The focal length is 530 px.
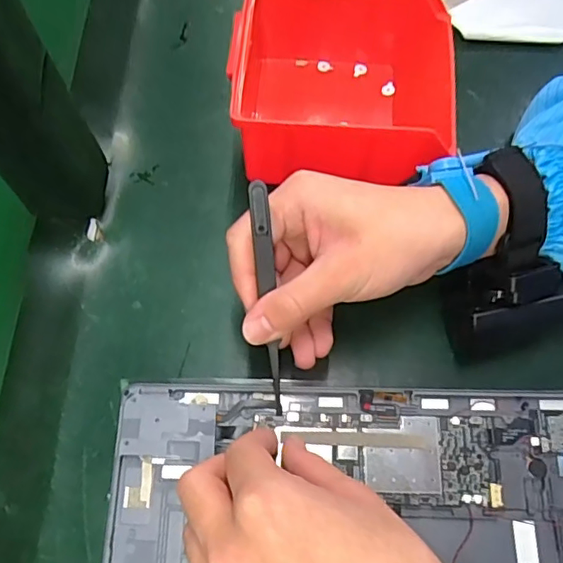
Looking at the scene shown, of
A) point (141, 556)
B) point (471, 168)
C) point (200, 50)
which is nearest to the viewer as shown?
point (141, 556)

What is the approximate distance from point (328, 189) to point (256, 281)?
57mm

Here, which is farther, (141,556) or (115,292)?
(115,292)

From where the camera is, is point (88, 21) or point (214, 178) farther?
point (88, 21)

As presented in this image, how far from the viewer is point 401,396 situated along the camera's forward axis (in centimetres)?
27.8

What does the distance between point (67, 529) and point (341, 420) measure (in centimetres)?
15.9

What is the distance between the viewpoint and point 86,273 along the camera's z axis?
0.336 meters

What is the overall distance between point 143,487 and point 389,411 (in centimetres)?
13.3

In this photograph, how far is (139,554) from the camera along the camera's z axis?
9.83 inches

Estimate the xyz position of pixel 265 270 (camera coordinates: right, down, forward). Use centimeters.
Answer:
(-0.8, -0.5, 27.0)

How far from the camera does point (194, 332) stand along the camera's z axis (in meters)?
0.322

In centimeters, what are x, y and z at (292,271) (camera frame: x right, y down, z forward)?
(0.6, -0.5, 29.7)

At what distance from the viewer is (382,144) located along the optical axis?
313 millimetres

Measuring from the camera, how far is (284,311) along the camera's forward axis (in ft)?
0.835

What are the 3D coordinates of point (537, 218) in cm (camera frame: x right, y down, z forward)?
(13.1, -3.2, 27.9)

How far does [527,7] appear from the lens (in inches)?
17.12

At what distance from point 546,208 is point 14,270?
31.1cm

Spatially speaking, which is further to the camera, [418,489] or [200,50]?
[200,50]

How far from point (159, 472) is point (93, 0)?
14.54 inches

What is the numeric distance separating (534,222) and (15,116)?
0.263 m

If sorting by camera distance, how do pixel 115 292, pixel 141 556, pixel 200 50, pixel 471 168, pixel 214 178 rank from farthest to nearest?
pixel 200 50 > pixel 214 178 > pixel 115 292 > pixel 471 168 > pixel 141 556

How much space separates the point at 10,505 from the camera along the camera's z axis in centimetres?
27.9

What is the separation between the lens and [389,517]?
0.636ft
